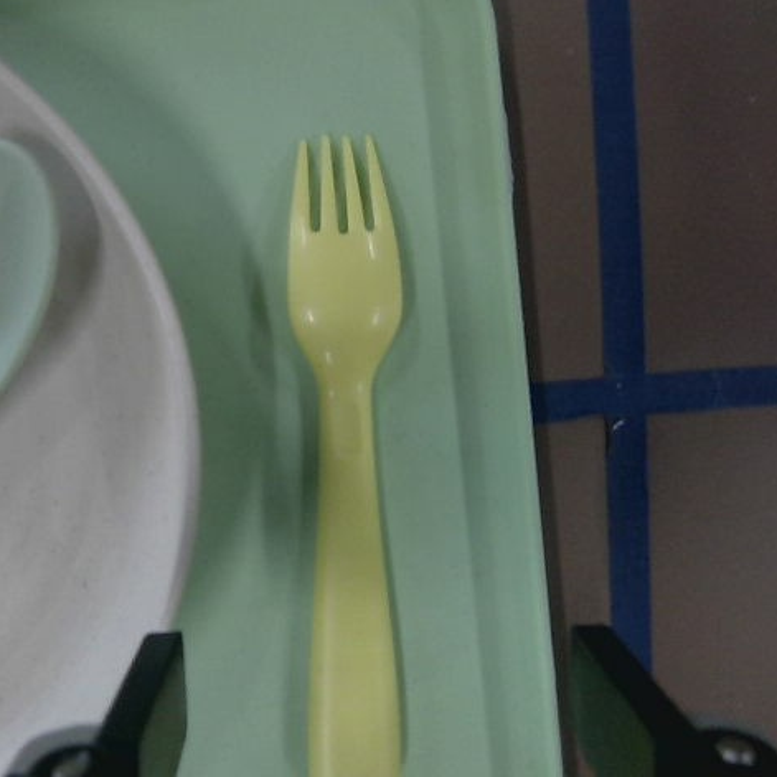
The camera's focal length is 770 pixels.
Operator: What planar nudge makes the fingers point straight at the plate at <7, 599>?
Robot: 8.6 cm left, then 0.4 cm up
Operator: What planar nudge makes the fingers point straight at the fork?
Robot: 0.6 cm left, then 8.2 cm up
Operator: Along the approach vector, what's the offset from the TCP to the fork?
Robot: 2.3 cm
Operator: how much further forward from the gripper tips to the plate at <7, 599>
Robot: 2.1 cm
